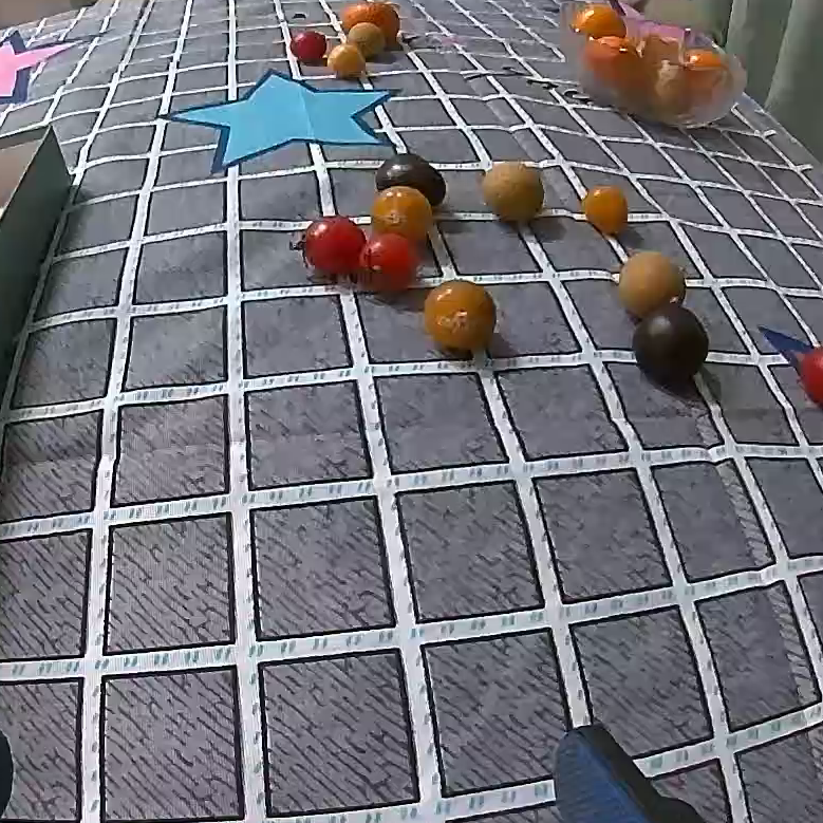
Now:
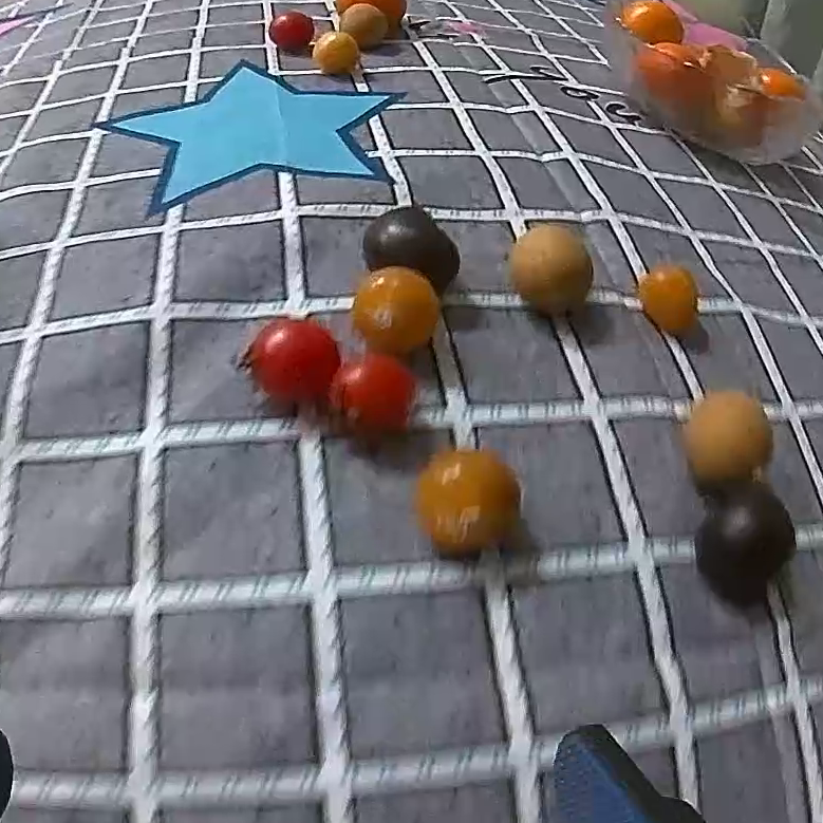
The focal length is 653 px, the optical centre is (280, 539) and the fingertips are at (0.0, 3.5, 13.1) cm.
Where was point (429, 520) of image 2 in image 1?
[433, 327]
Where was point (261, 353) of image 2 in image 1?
[309, 238]
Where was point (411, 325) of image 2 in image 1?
[413, 222]
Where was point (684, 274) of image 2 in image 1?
[616, 192]
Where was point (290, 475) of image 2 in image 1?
[334, 315]
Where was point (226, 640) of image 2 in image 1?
[298, 406]
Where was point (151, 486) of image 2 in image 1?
[235, 324]
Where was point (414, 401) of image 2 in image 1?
[419, 271]
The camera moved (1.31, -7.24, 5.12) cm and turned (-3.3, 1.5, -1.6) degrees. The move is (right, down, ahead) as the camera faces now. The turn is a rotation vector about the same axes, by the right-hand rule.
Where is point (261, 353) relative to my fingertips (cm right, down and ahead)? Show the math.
Match in image 1: (309, 238)
Lens distortion: too large to triangulate
Depth by eye ~ 15.3 cm
Right of the camera = (x - centre x) * depth / focal length = (261 - 280) * 15.3 / 653 = -0.4 cm
Down from the camera = (y - centre y) * depth / focal length = (353 - 539) * 15.3 / 653 = -4.4 cm
From the fingertips = (right, down, depth) - fingertips = (-0.4, -4.4, 15.3) - (0.0, 3.5, 13.1) = (-0.4, -7.9, 2.2) cm
Is that point where the fingertips would close? no
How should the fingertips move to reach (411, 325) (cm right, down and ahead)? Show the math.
Match in image 1: (413, 222)
Lens distortion: too large to triangulate
Depth by eye ~ 15.7 cm
Right of the camera ~ 3.3 cm
Down from the camera ~ -5.4 cm
From the fingertips = (right, down, depth) - fingertips = (3.3, -5.4, 15.7) - (0.0, 3.5, 13.1) = (3.3, -8.9, 2.6) cm
Is that point where the fingertips would close? no
